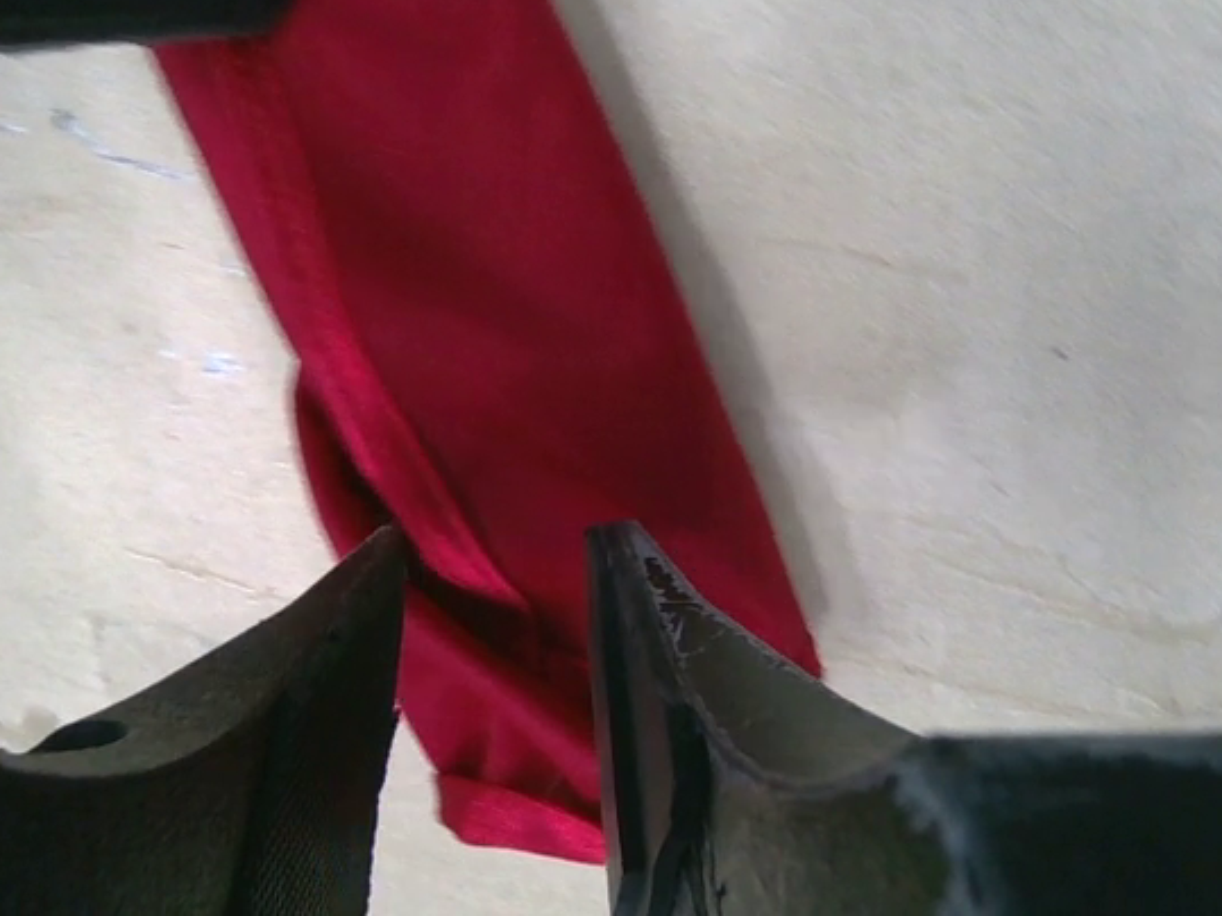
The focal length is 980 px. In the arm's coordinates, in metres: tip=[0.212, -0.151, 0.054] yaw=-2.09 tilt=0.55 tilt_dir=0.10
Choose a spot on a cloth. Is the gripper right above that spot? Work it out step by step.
Cloth: pixel (508, 400)
Going straight down, the gripper lands at: (581, 450)
Error right in the image ≈ -0.013 m
Error up in the image ≈ 0.009 m
Image right, in the arm's axes = (cos(yaw), sin(yaw)) = (cos(-2.09), sin(-2.09)) = (-0.496, -0.868)
Image up, in the arm's axes = (-sin(yaw), cos(yaw)) = (0.868, -0.496)
Move = error right × image right + error up × image up = -0.013 × (-0.496, -0.868) + 0.009 × (0.868, -0.496) = (0.014, 0.007) m
New position = tip + move = (0.212, -0.151) + (0.014, 0.007) = (0.226, -0.144) m
Length of the move = √(0.014² + 0.007²) = 0.016 m
Lined up (within 0.02 m)? 0.016 < 0.02, so yes
